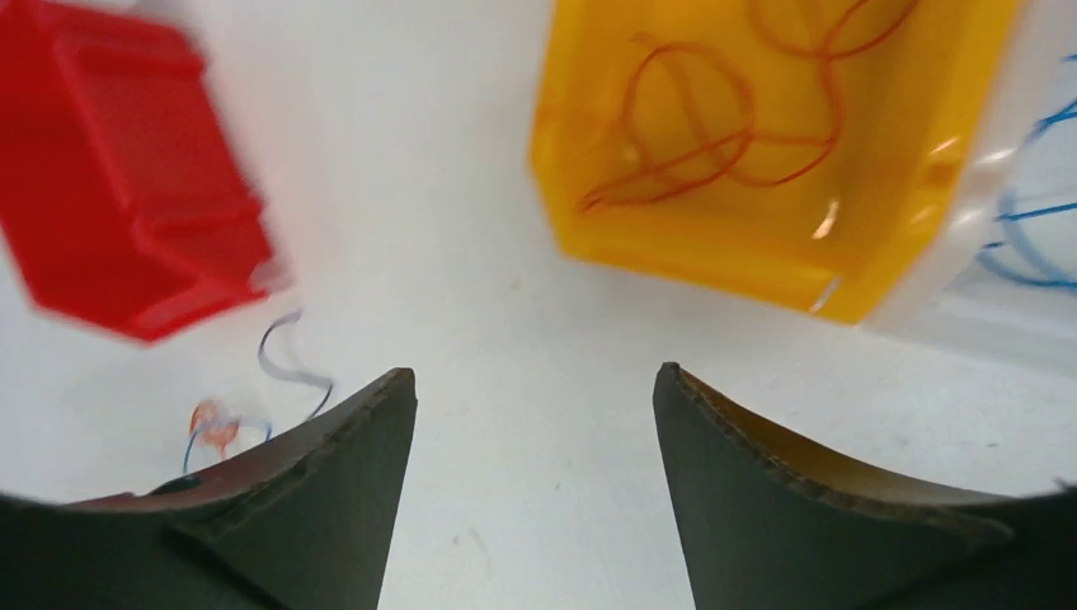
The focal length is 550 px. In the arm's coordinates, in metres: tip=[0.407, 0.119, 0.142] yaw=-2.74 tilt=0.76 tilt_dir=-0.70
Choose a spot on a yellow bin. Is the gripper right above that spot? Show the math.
Yellow bin: pixel (757, 123)
Going straight down, the gripper lands at: (640, 295)
Gap right in the image: about 0.046 m
Gap up in the image: about 0.076 m
Image right, in the arm's axes = (cos(yaw), sin(yaw)) = (cos(-2.74), sin(-2.74)) = (-0.920, -0.391)
Image up, in the arm's axes = (-sin(yaw), cos(yaw)) = (0.391, -0.920)
Move = gap right * image right + gap up * image up = 0.046 * (-0.920, -0.391) + 0.076 * (0.391, -0.920) = (-0.013, -0.088) m
Target = tip + move = (0.407, 0.119) + (-0.013, -0.088) = (0.394, 0.031) m
Distance to move = sqrt((-0.013)^2 + (-0.088)^2) = 0.089 m
Lined up (within 0.02 m)? 0.089 >= 0.02, so no
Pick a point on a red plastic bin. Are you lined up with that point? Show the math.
Red plastic bin: pixel (106, 234)
Going straight down, the gripper lands at: (640, 295)
Gap right in the image: about -0.334 m
Gap up in the image: about 0.022 m
Image right, in the arm's axes = (cos(yaw), sin(yaw)) = (cos(-2.74), sin(-2.74)) = (-0.920, -0.391)
Image up, in the arm's axes = (-sin(yaw), cos(yaw)) = (0.391, -0.920)
Move = gap right * image right + gap up * image up = -0.334 * (-0.920, -0.391) + 0.022 * (0.391, -0.920) = (0.316, 0.110) m
Target = tip + move = (0.407, 0.119) + (0.316, 0.110) = (0.723, 0.229) m
Distance to move = sqrt(0.316^2 + 0.110^2) = 0.335 m
Lined up (within 0.02 m)? 0.335 >= 0.02, so no
